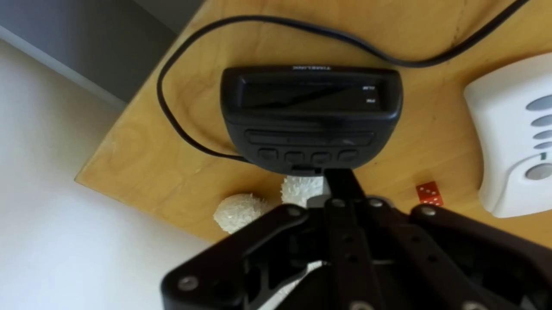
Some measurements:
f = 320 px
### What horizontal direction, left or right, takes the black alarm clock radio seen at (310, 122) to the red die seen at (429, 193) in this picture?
right

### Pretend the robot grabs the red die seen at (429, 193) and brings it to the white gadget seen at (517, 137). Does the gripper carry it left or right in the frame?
right

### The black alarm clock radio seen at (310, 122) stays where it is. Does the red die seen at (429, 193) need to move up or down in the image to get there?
up

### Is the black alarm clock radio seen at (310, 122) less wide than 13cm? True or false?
True.

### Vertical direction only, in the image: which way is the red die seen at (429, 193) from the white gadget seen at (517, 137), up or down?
down

